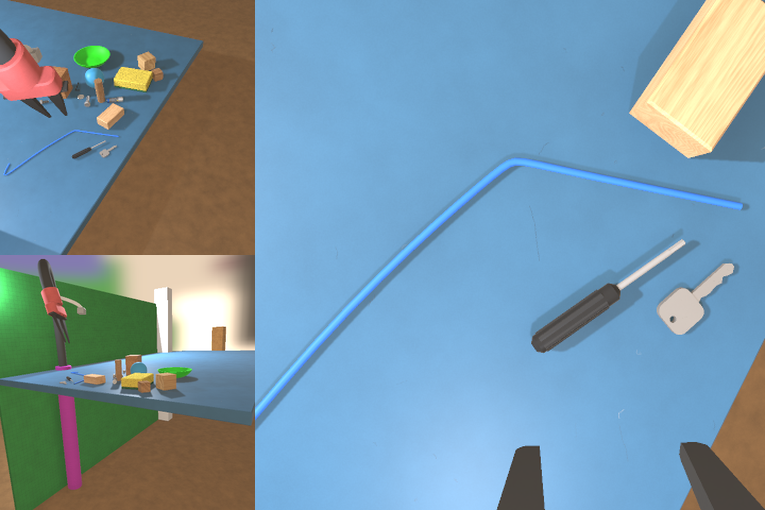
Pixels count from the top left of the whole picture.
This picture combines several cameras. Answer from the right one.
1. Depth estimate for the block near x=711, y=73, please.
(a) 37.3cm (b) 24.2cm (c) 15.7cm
b
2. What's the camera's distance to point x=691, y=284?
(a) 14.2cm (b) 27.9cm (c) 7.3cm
b
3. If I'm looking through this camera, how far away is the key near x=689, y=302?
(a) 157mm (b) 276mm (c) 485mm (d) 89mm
b
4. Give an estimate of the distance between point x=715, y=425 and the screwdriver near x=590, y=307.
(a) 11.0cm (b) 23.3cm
a
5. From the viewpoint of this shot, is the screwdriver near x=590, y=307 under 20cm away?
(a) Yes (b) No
b
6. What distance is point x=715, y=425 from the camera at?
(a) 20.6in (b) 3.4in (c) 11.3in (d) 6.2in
c
